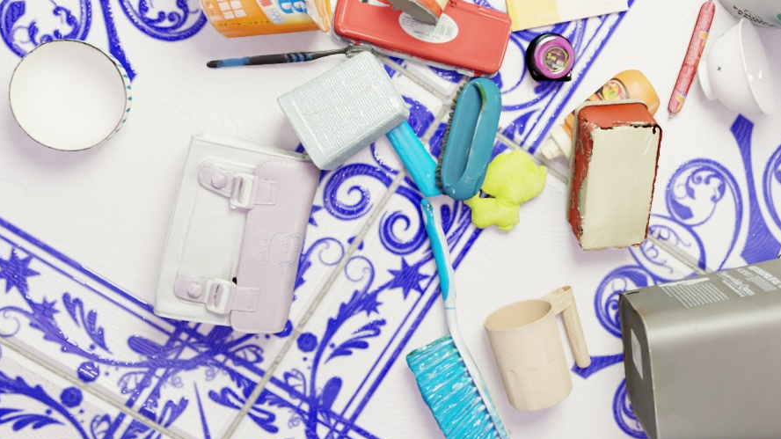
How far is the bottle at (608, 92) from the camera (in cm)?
95.0
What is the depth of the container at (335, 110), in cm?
88.1
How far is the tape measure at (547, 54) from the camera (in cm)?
94.5
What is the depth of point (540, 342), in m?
0.915
